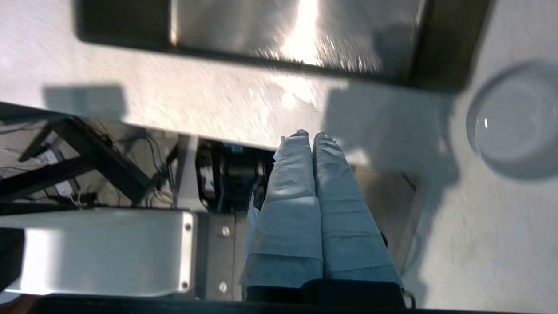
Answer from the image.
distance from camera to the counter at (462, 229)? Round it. Close to 36 cm.
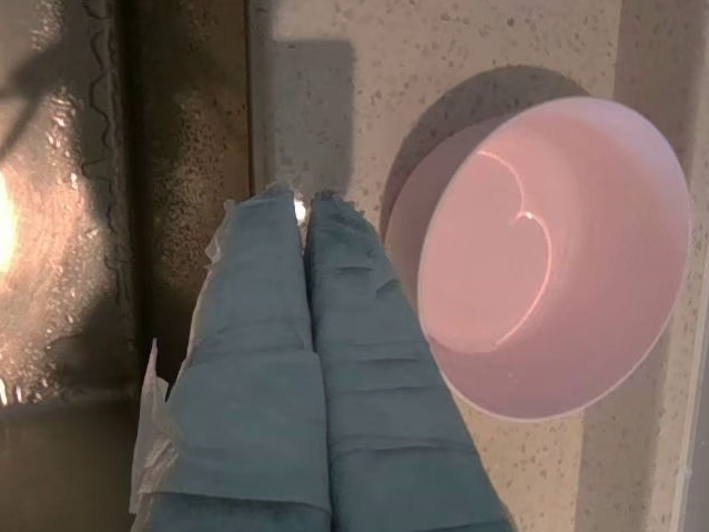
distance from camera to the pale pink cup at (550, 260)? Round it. Close to 34 cm.
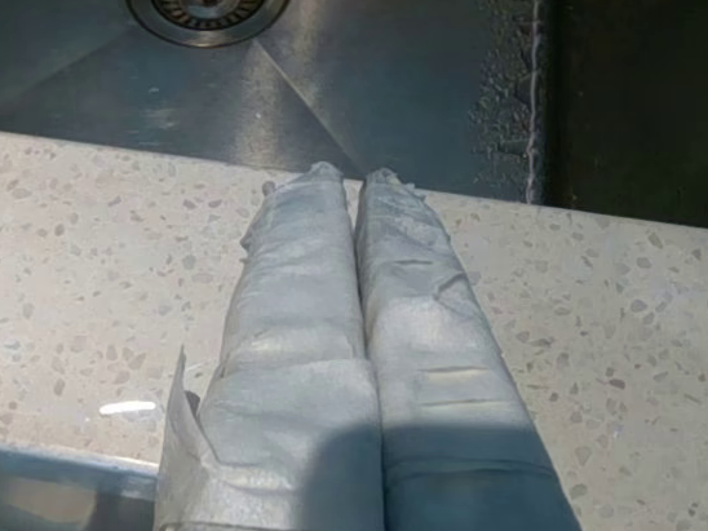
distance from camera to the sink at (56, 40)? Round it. Close to 54 cm.
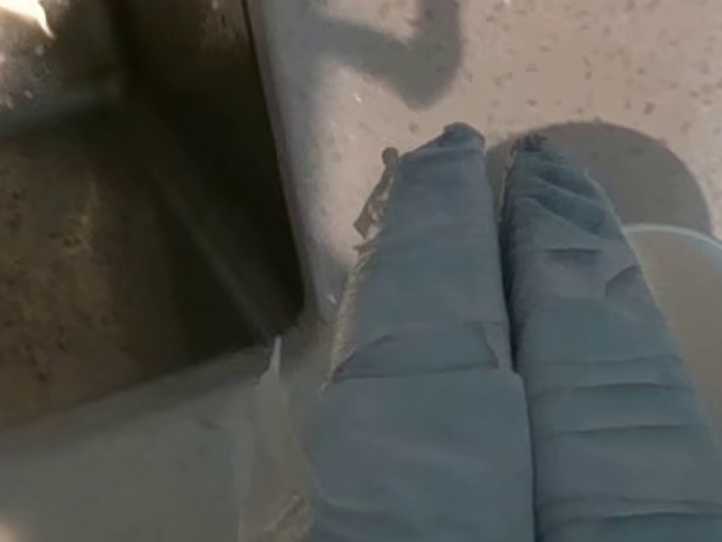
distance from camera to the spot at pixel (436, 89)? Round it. Close to 28 cm.
